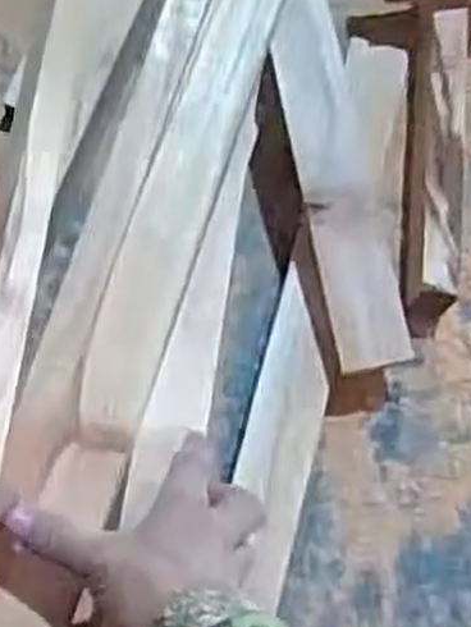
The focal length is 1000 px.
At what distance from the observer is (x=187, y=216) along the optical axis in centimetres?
61.6

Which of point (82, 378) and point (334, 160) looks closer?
point (82, 378)

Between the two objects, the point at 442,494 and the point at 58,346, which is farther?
the point at 442,494

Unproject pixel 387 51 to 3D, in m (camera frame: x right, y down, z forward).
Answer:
(0.113, -0.197, 0.755)

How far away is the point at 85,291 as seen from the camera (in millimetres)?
590

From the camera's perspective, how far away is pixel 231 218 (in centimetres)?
64.5

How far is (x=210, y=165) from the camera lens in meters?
0.629

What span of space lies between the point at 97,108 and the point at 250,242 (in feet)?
0.476

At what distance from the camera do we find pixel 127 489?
0.591 meters

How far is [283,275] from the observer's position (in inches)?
27.26

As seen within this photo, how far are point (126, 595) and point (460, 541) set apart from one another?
0.266 meters

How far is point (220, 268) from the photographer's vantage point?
641 millimetres

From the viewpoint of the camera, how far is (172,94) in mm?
627

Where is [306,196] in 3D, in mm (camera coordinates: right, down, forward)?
(46, -77, 658)

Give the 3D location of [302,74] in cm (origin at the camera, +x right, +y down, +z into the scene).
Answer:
(4.5, -16.1, 67.4)

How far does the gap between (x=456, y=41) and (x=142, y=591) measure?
1.517 ft

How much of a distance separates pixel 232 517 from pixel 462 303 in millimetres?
254

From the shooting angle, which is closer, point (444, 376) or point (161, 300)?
point (161, 300)

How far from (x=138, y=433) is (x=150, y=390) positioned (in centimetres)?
2.7

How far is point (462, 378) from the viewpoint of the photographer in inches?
27.26

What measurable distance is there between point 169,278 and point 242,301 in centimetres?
10.8
